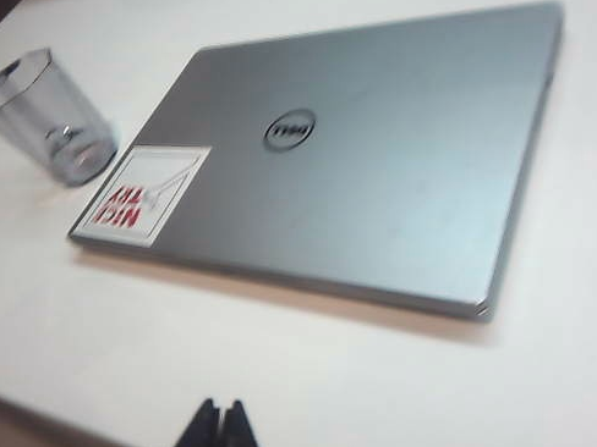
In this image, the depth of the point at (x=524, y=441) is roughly 24 cm.
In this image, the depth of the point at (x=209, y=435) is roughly 9 cm.
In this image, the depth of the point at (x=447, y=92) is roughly 36 cm.
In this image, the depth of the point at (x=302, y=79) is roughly 43 cm.
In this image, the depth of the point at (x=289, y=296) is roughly 34 cm.
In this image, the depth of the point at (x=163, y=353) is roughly 35 cm.
